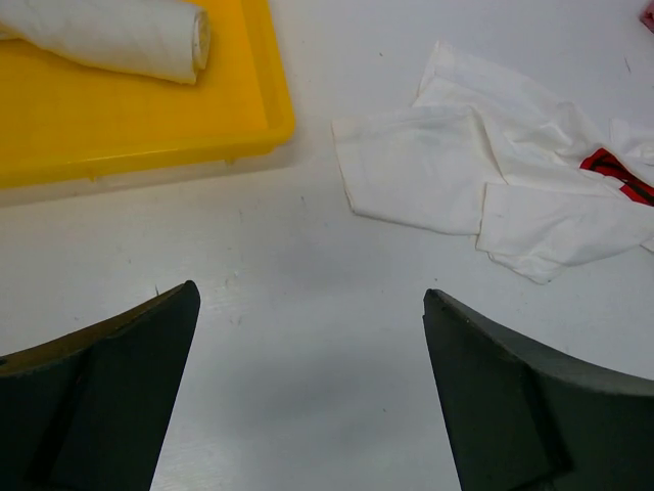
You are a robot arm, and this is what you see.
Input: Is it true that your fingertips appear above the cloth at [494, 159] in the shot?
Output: no
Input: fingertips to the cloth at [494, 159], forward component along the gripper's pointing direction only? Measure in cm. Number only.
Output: 29.6
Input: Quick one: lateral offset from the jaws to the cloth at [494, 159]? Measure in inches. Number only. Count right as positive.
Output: 7.8
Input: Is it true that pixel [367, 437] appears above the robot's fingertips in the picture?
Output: no
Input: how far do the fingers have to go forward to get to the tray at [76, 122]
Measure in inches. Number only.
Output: 9.8
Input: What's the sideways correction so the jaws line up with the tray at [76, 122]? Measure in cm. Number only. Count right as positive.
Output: -23.6
